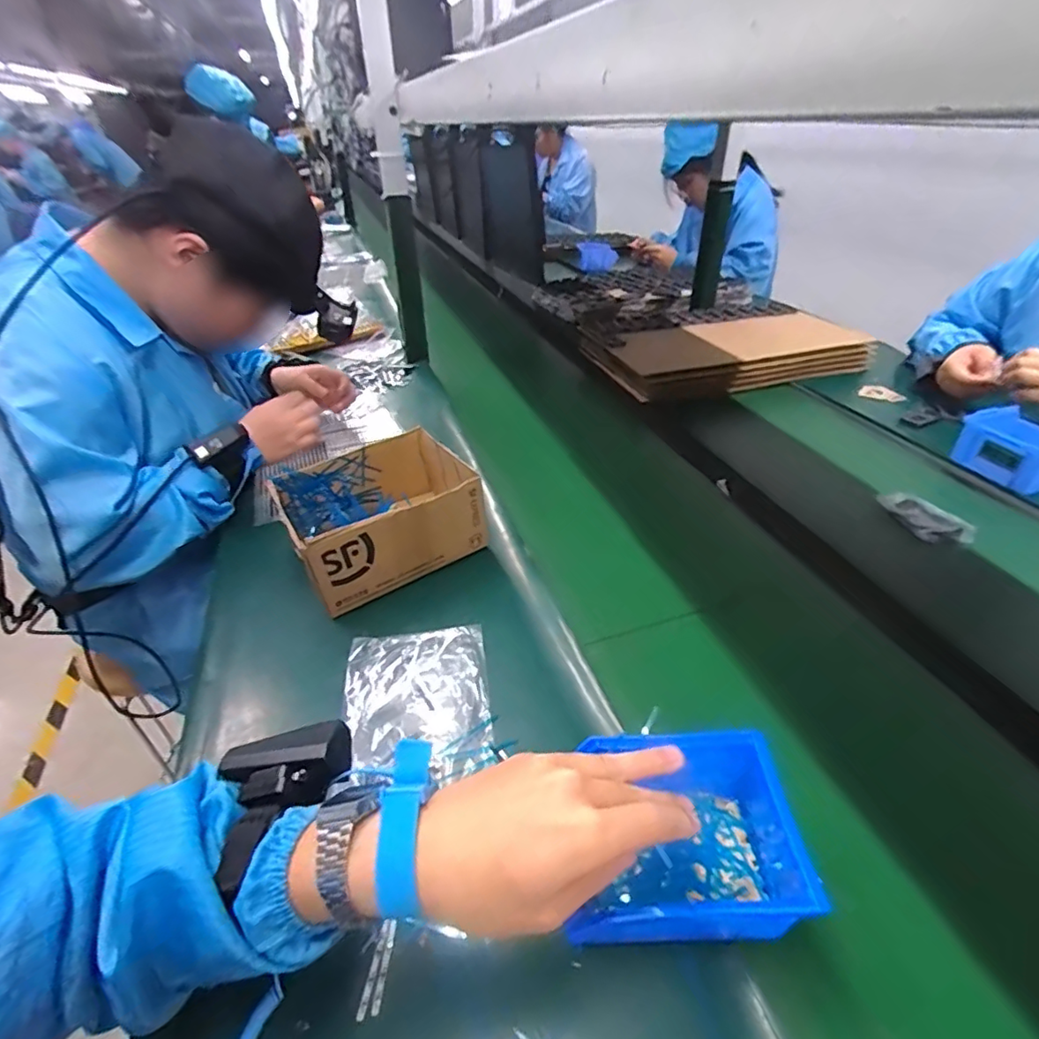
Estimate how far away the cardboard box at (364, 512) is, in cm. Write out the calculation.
Opposite edges: (299, 559), (479, 475)
True span ≈ 22.9 cm
Apparent span = sqrt((479 - 299)^2 + (559 - 475)^2) = 199 px
Focal length ≈ 550 px
Distance = focal length * true span / apparent span = 550 * 22.9 / 199 = 63.3 cm
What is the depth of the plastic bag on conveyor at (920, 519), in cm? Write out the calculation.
Opposite edges: (876, 496), (971, 544)
True span ≈ 13.2 cm
Apparent span = sqrt((971 - 876)^2 + (544 - 496)^2) = 106 px
Distance = focal length * true span / apparent span = 550 * 13.2 / 106 = 68.5 cm
